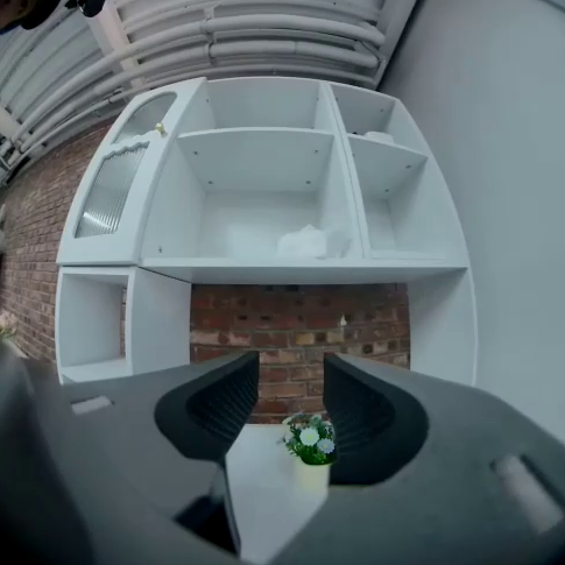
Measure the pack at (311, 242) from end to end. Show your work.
Physical size: about 12.5 cm
Edge pixels: (277, 242), (347, 242)
Size in the image = 347 - 277 = 70 px
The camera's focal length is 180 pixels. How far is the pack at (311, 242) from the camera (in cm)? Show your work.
Distance from the camera = focal length * physical size / size in the image = 180 * 12.5 / 70 = 32.1 cm
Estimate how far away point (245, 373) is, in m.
0.095
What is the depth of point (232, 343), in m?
0.526
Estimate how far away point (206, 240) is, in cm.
51.3
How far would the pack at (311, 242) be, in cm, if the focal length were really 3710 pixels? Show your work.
Distance from the camera = focal length * physical size / size in the image = 3710 * 12.5 / 70 = 662.5 cm
